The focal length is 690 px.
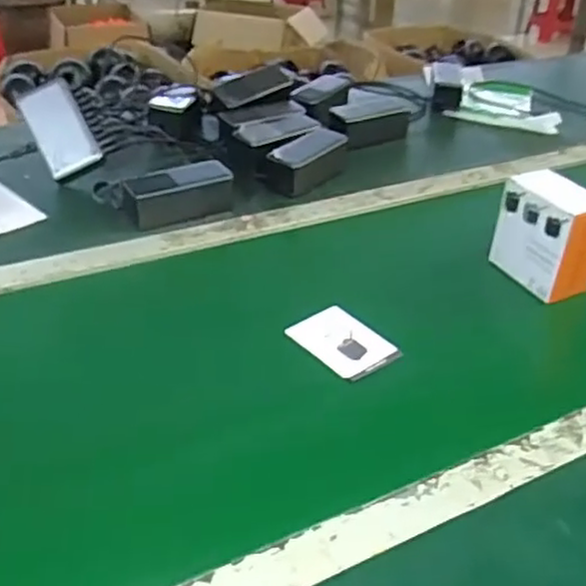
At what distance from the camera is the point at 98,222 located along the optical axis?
0.829 m

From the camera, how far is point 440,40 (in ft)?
8.466

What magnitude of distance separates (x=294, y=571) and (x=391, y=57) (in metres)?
1.957

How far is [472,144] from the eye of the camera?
1.231 metres

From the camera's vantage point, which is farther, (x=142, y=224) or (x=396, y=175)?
(x=396, y=175)

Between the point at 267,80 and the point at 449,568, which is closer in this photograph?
the point at 449,568

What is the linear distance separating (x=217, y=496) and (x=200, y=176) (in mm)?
399

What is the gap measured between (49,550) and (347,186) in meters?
0.650

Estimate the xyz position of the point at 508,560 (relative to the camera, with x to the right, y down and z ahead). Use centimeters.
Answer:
(15.2, 18.8, 49.5)

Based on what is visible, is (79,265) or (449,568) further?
(79,265)

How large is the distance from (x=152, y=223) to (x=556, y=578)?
21.98 inches

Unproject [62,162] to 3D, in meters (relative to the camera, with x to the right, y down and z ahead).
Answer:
(-0.289, -0.164, 0.869)

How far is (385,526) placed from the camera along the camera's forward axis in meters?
0.503

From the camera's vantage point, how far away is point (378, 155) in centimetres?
104.8

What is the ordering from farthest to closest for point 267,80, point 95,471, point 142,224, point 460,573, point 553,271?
point 267,80, point 142,224, point 553,271, point 95,471, point 460,573

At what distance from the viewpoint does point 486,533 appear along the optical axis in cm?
50.6

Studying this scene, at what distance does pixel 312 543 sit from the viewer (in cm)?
49.0

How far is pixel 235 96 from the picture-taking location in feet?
3.346

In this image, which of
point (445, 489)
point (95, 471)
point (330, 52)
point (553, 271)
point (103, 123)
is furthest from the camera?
point (330, 52)

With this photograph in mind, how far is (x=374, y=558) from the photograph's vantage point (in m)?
0.484

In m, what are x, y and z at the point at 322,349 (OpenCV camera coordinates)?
(0.029, 0.054, 0.669)

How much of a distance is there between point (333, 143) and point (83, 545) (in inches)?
23.38

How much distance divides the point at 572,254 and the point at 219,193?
41.1 cm
